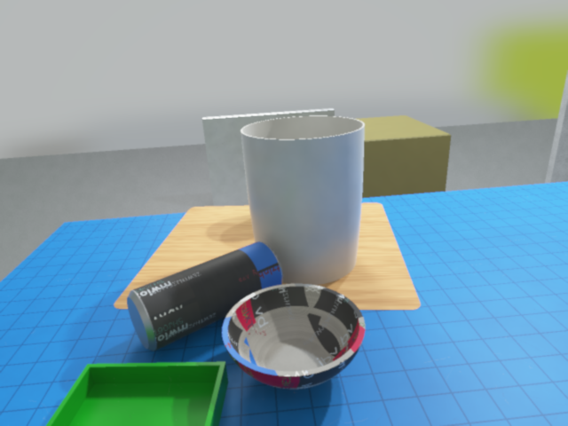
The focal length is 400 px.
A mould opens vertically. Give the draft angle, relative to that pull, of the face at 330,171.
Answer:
About 0°
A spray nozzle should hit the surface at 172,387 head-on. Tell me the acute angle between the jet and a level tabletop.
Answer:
About 88°
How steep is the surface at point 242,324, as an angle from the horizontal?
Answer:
About 60°
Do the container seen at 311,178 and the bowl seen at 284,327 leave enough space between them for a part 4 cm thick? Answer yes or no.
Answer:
Yes
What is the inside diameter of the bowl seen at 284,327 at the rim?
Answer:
About 10 cm
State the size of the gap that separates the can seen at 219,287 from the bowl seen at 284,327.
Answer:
About 2 cm
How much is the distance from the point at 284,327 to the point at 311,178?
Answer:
About 13 cm
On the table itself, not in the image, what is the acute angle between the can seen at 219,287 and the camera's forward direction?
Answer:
About 53°
